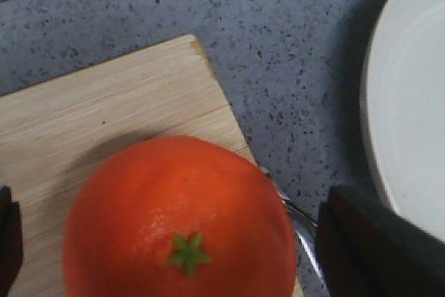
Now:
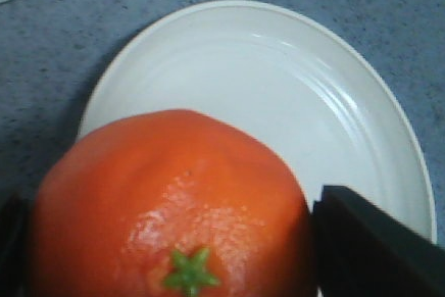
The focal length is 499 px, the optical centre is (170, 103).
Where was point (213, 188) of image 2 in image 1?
moved
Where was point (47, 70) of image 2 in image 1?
out of view
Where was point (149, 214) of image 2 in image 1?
moved
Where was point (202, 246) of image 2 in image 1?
moved
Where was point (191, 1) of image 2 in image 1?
out of view
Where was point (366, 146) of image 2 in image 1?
out of view
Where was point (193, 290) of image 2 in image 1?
moved
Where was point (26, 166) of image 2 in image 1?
[300, 79]
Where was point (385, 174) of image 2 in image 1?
out of view
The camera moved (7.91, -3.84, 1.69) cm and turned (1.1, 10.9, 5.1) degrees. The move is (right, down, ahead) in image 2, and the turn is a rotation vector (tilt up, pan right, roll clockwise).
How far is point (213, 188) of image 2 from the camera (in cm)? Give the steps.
Same point in image 1: it moved, so can't triangulate
Depth by eye: about 9.6 cm
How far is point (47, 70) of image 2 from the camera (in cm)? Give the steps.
Same point in image 1: out of view, so can't triangulate
Depth by eye: about 24.4 cm
